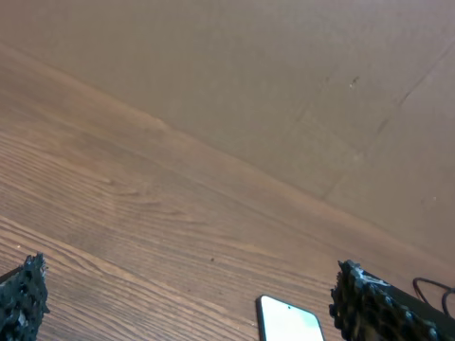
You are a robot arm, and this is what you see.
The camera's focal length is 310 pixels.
the phone sideways distance from gripper: Right: 100 millimeters
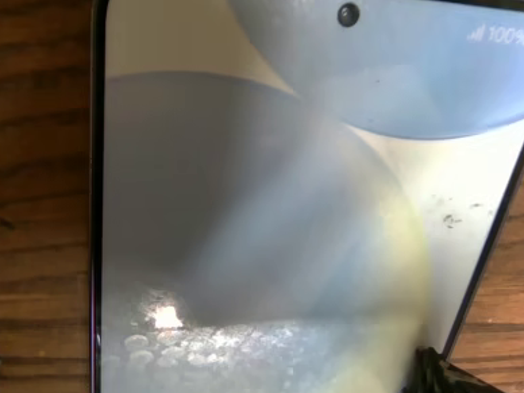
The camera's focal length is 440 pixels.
the phone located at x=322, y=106 sideways distance from gripper: Right: 21 millimeters
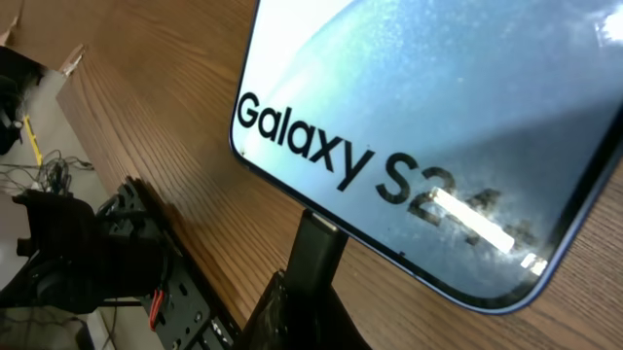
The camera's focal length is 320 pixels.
the phone sideways distance from gripper: Right: 20 millimeters
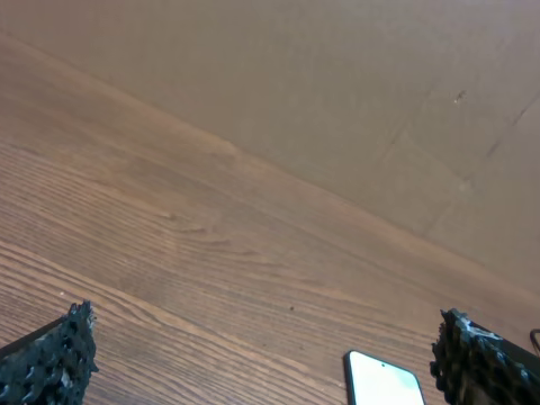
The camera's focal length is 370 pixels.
the phone sideways distance from gripper: Right: 100 millimeters
